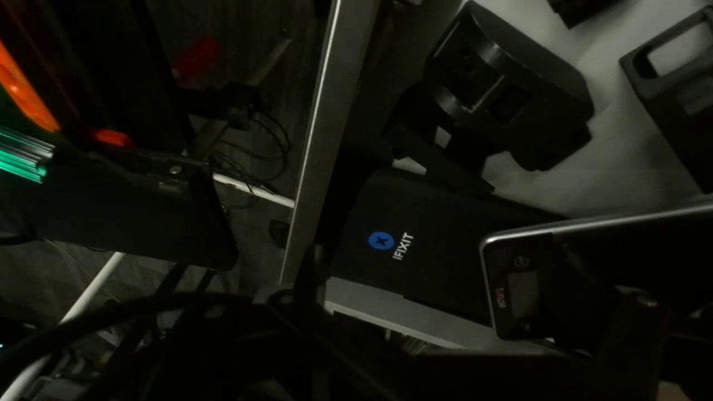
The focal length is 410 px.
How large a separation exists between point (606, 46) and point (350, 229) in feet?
0.710

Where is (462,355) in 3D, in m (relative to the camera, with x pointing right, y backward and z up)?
(0.024, -0.096, -0.036)

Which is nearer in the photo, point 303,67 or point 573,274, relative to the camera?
point 573,274

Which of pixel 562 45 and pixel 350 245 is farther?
pixel 350 245

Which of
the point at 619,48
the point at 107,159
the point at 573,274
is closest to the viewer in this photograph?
the point at 573,274

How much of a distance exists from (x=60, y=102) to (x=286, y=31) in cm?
89.1

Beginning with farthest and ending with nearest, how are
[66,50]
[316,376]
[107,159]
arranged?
[107,159] → [66,50] → [316,376]

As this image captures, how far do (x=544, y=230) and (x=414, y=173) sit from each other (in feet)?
0.338

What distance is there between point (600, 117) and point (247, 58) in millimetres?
1091

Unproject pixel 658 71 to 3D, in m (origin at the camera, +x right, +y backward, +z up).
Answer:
(0.170, -0.232, 0.075)

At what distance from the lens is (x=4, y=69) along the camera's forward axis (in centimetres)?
25.9

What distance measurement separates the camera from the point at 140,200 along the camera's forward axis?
39.1cm

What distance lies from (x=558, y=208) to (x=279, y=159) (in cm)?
119.0

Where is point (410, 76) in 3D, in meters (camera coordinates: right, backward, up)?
(0.035, -0.272, 0.084)

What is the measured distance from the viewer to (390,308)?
390 mm

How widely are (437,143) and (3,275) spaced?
10.951 ft

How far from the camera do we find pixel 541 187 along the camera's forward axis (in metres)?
0.304

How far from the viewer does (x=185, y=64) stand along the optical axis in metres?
0.389

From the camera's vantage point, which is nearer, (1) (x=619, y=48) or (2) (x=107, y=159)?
(1) (x=619, y=48)

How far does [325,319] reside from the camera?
3.95 inches

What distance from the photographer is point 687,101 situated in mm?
205

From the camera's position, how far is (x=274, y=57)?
1.488 ft

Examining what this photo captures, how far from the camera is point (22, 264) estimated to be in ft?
8.000
